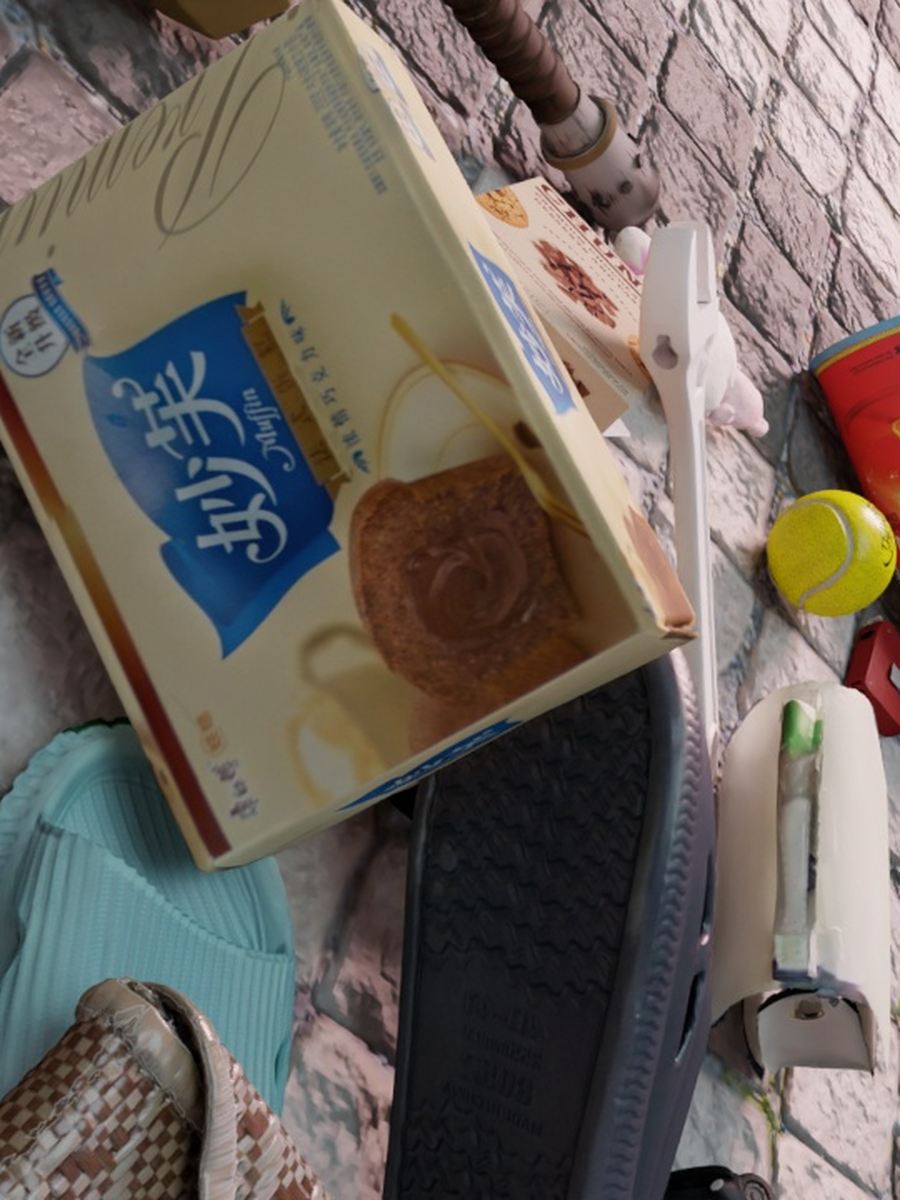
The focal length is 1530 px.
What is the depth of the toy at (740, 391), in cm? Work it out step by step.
Endpoints: (620, 232), (765, 433)
True size ≈ 12.6 cm
Apparent size = √((765 - 620)² + (433 - 232)²) = 248 px
Distance from the camera = focal length × true size / apparent size = 1530 × 12.6 / 248 = 77.7 cm
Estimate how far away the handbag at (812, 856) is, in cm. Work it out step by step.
Endpoints: (797, 682), (807, 1067)
True size ≈ 15.9 cm
Apparent size = √((807 - 797)² + (1067 - 682)²) = 385 px
Distance from the camera = focal length × true size / apparent size = 1530 × 15.9 / 385 = 63.2 cm
